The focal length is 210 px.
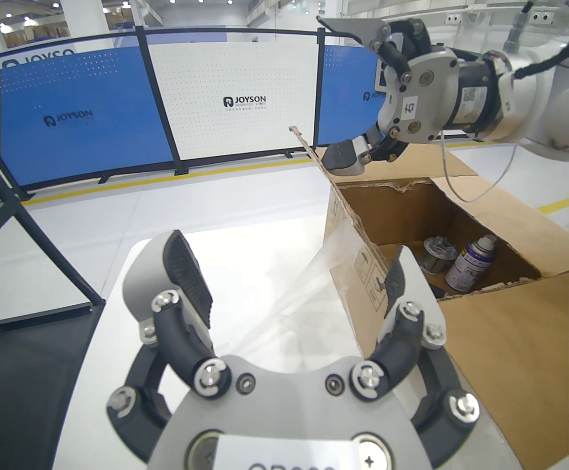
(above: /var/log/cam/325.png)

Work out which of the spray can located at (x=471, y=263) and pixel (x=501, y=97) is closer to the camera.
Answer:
pixel (x=501, y=97)
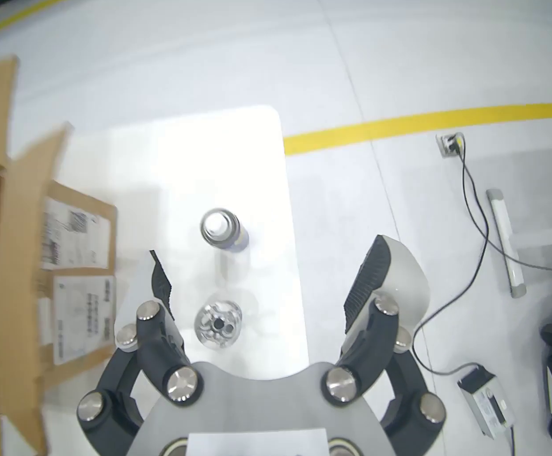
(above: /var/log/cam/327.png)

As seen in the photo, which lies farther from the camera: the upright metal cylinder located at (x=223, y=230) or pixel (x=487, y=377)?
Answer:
pixel (x=487, y=377)
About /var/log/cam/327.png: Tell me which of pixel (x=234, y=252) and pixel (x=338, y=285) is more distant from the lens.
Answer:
pixel (x=338, y=285)
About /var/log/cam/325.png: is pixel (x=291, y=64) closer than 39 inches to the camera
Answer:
No.
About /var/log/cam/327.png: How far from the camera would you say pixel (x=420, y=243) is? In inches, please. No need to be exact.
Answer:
35
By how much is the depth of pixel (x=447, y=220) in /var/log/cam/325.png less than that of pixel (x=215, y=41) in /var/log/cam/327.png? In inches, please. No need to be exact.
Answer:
26
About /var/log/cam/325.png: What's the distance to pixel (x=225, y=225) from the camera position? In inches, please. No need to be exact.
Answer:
60
